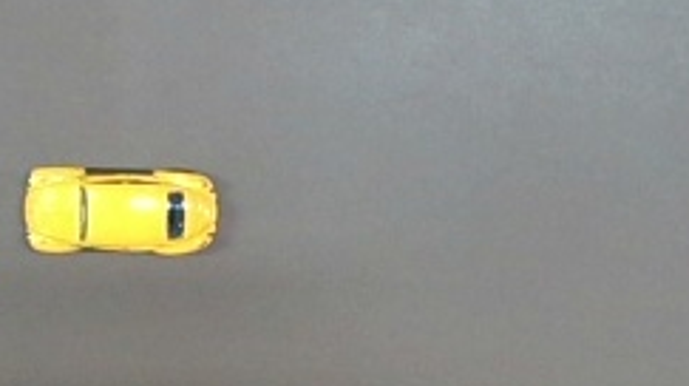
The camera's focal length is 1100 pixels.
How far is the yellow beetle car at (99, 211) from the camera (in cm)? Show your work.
Physical size ≈ 10.1 cm
Edge pixels: (26, 211), (216, 211)
Size in the image = 216 - 26 = 190 px
Distance from the camera = focal length × physical size / size in the image = 1100 × 10.1 / 190 = 58.5 cm
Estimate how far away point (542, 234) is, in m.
0.613
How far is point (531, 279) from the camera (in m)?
0.615
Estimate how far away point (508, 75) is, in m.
0.606
